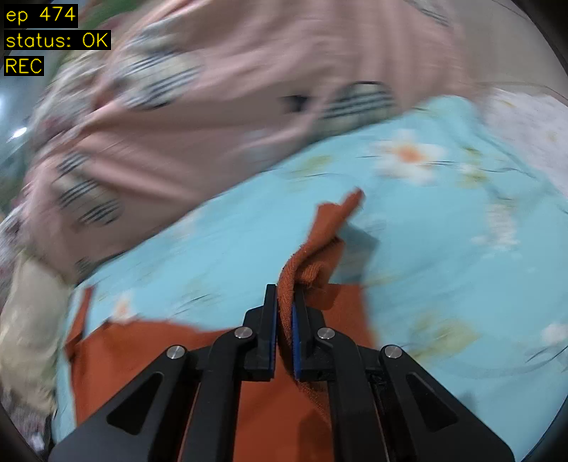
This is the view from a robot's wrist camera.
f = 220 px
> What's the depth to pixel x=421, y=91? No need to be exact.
I'd say 0.25 metres.
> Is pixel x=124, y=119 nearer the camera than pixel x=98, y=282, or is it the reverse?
The nearer one is pixel x=124, y=119.
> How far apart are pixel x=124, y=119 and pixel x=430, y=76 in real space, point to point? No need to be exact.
Around 0.52 metres, point to point.
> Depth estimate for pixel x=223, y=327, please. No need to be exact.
0.22 metres or so.
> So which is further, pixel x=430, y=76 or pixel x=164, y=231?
Pixel x=164, y=231 is further.
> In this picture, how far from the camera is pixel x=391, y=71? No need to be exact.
Approximately 0.24 metres.
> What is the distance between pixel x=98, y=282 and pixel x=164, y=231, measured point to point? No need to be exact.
Just about 0.30 metres.
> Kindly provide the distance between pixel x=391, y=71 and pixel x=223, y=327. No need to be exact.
Looks like 0.43 metres.
